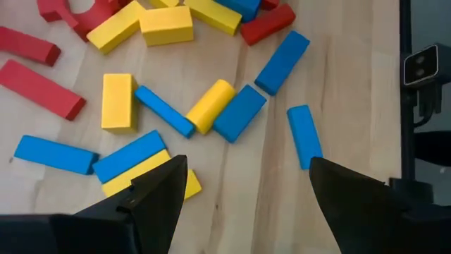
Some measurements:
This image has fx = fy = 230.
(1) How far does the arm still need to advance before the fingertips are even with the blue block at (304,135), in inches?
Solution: 6.2 in
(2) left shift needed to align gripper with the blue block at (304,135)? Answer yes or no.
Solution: No
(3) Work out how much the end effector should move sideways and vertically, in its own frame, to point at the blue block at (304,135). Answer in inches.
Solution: Right: 3.2 in, down: 1.8 in
